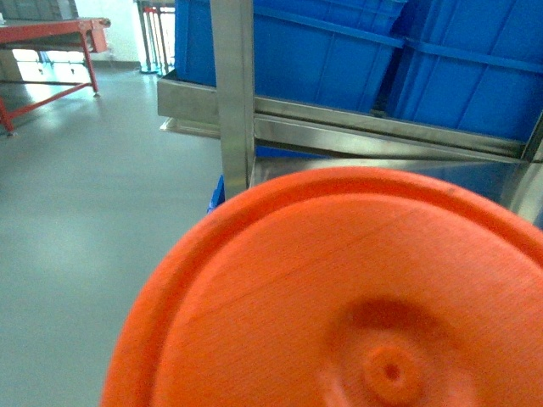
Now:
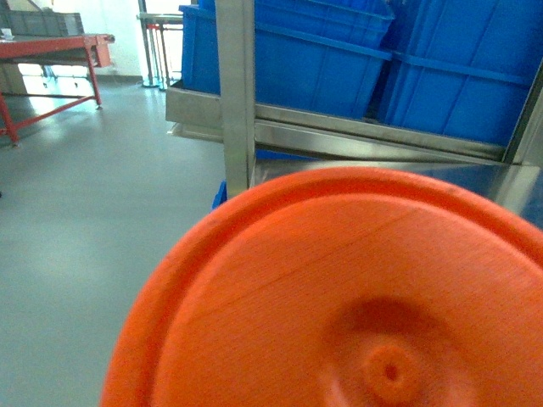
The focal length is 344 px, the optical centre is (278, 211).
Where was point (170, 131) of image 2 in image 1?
[164, 127]
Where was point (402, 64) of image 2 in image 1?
[415, 52]
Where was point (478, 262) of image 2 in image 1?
moved
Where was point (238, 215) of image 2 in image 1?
moved
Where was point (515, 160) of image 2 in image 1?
[536, 157]
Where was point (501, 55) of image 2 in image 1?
[524, 41]
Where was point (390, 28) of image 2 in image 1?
[403, 12]
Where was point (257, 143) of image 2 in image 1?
[257, 139]
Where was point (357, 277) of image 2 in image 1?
moved
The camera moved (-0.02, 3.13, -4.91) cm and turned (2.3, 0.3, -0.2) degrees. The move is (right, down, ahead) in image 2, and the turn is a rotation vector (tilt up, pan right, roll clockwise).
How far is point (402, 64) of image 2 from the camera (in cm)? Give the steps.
Same point in image 1: (415, 52)
Lens distortion: small
Corrected for the turn = (415, 52) rotated by (-2.3, -0.3, 0.2) degrees = (411, 69)
Disparity in x = 411 - 402 = 9 px, too small to triangulate
Depth by eye ≈ 73.0 cm
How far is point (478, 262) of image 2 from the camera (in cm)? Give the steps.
Same point in image 1: it moved, so can't triangulate
Depth by eye ≈ 8.2 cm
